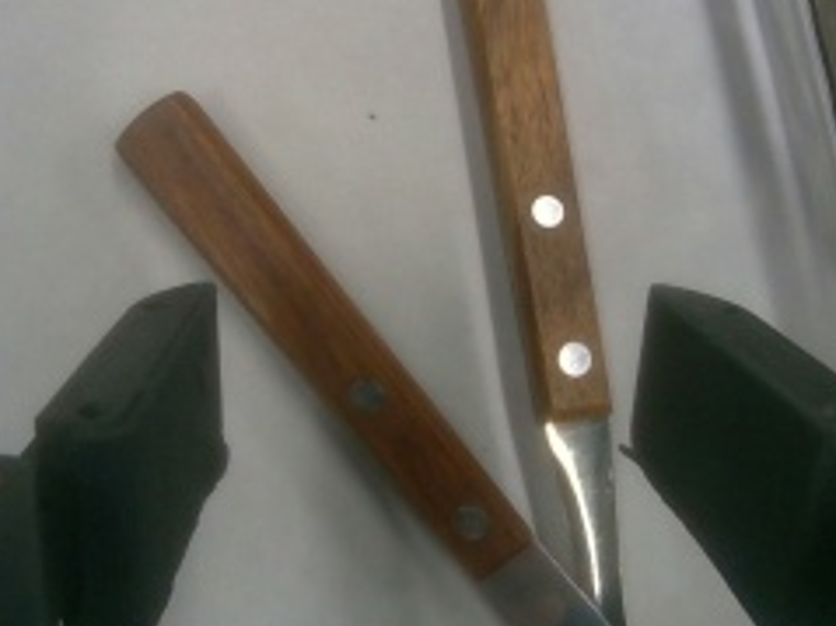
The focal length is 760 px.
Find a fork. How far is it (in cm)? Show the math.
Position in the image: (529, 162)
Edge pixels: (514, 281), (590, 268)
Apparent span = √((590 - 514)² + (281 - 268)²) = 77 px
True span ≈ 1.4 cm
Distance from the camera = focal length × true span / apparent span = 760 × 1.4 / 77 = 13.8 cm
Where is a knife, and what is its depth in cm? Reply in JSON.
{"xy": [355, 389], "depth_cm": 12.8}
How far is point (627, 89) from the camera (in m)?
0.16
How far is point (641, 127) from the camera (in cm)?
15.6
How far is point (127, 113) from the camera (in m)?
0.14
